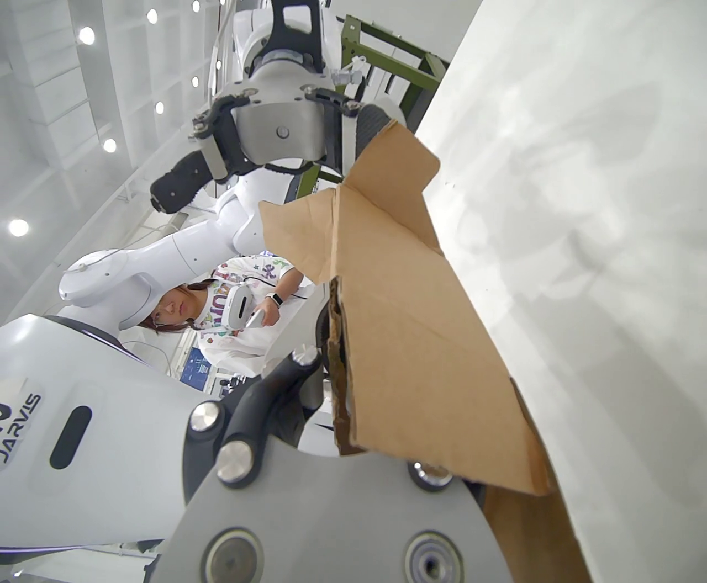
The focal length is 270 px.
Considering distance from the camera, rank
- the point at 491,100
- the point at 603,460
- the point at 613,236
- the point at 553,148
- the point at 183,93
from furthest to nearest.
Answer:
the point at 183,93 > the point at 491,100 > the point at 553,148 > the point at 613,236 > the point at 603,460

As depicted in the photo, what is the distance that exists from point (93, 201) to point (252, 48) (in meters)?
5.615

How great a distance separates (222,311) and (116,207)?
17.059 ft

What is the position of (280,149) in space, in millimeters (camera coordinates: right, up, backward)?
(-44, 85, -176)

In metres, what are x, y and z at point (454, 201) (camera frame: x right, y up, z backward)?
(0.139, 0.096, -0.334)

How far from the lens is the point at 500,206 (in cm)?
25.7

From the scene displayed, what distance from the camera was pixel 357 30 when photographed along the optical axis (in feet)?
2.381

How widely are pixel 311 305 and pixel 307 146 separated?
122mm

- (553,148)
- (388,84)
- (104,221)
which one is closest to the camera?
(553,148)

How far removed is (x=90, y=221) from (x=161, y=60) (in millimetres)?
3047

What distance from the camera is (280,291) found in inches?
35.15

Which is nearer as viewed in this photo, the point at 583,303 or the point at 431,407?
the point at 431,407

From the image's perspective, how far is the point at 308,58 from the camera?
193 mm

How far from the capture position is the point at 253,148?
0.172 meters

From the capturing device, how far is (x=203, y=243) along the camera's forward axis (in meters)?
0.471

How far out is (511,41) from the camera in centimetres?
27.0

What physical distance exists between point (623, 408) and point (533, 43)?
0.327 m

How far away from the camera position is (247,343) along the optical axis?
0.885 metres

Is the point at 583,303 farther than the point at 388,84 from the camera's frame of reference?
No

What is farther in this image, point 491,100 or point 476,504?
point 491,100

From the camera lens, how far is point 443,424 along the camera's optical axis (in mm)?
64

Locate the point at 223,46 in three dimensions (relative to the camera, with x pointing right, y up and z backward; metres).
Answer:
(-2.671, 5.001, -5.442)

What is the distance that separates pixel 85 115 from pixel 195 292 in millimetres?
4843
